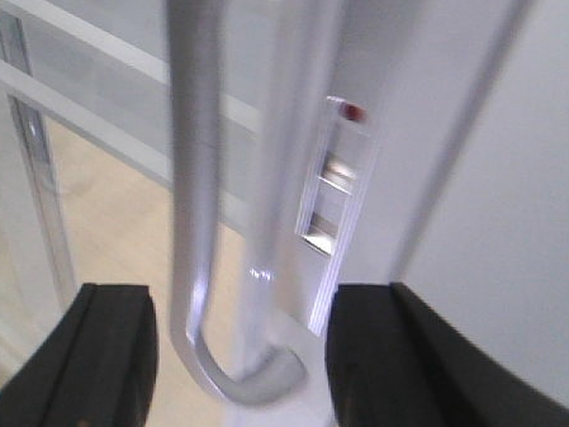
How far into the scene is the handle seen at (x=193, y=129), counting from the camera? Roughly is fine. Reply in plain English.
It's 9 inches away.
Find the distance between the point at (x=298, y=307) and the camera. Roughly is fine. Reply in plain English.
Close to 14 inches.
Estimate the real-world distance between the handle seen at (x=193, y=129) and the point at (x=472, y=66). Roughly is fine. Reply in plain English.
Roughly 4 inches.
